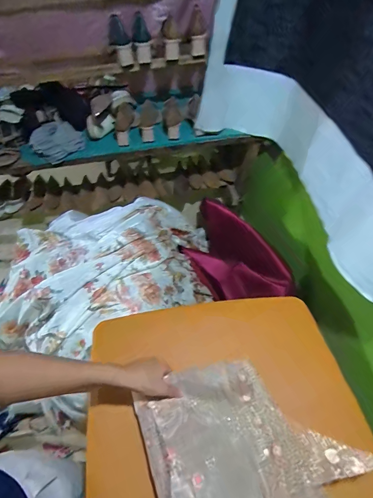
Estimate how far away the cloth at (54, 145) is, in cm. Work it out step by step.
Edge pixels: (39, 156), (80, 131)
Real size ≈ 19.3 cm
Size in the image = √((80 − 39)² + (156 − 131)²) = 48 px
Focal length ≈ 290 px
Depth = focal length × real size / size in the image = 290 × 19.3 / 48 = 116.6 cm
